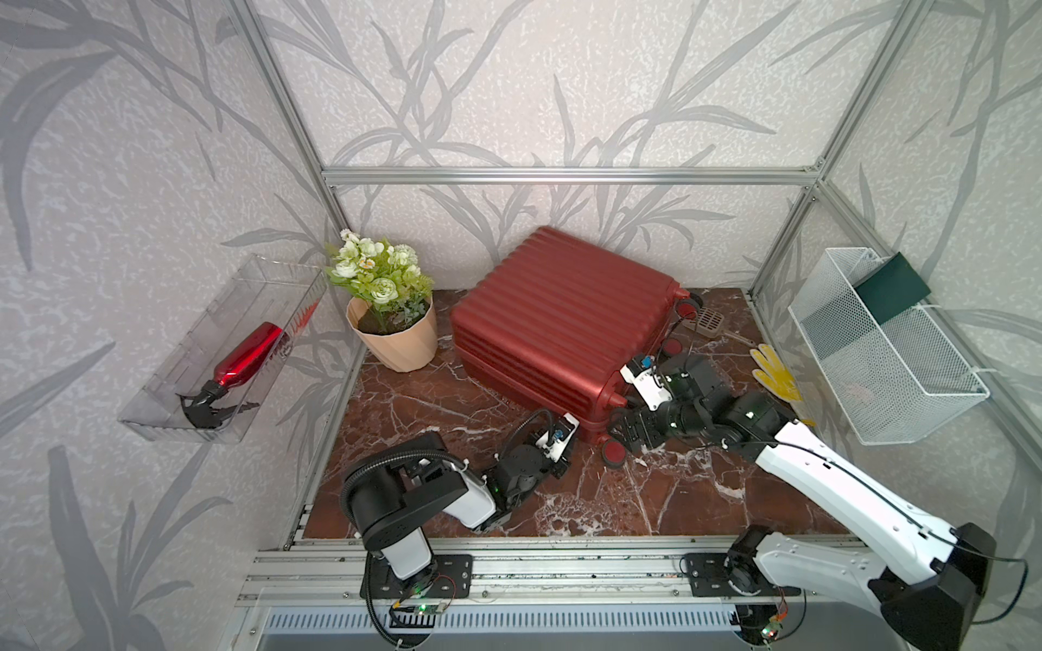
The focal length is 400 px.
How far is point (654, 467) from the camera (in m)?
0.891
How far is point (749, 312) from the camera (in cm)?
118.6
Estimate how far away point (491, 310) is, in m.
0.856
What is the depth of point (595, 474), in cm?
87.9
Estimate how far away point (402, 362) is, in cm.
98.7
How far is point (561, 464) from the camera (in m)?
0.761
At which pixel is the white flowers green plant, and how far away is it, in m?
(398, 291), 0.872 m
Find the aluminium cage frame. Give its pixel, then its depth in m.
(488, 567), 0.770 m
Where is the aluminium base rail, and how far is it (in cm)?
(506, 573), 76.1 cm
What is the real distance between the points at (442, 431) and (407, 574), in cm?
35.4
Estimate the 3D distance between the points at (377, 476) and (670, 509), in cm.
61.4
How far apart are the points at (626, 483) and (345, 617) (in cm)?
58.3
